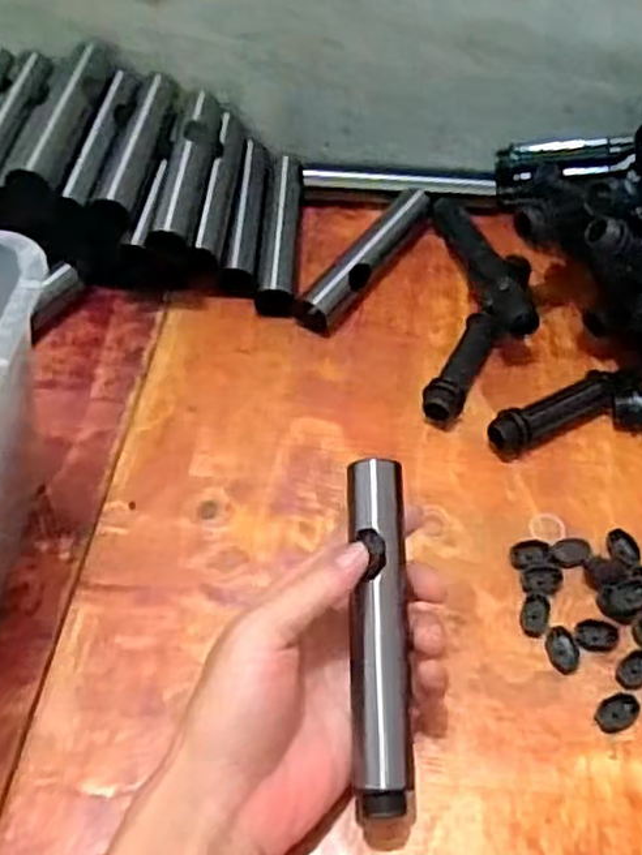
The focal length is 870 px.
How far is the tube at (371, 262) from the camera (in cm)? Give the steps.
Endpoints: (424, 191), (305, 327)
Physical size: about 12.1 cm
Size in the image = sqrt((424 - 305)^2 + (327 - 191)^2) = 181 px
Depth = focal length * physical size / size in the image = 870 * 12.1 / 181 = 58.2 cm
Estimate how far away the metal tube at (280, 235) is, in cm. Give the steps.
Endpoints: (285, 154), (274, 316)
Physical size: about 11.0 cm
Size in the image = sqrt((285 - 274)^2 + (316 - 154)^2) = 162 px
Depth = focal length * physical size / size in the image = 870 * 11.0 / 162 = 59.1 cm
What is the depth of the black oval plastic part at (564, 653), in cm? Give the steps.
Endpoints: (550, 628), (574, 671)
Physical size: about 2.5 cm
Size in the image = sqrt((574 - 550)^2 + (671 - 628)^2) = 49 px
Depth = focal length * physical size / size in the image = 870 * 2.5 / 49 = 44.4 cm
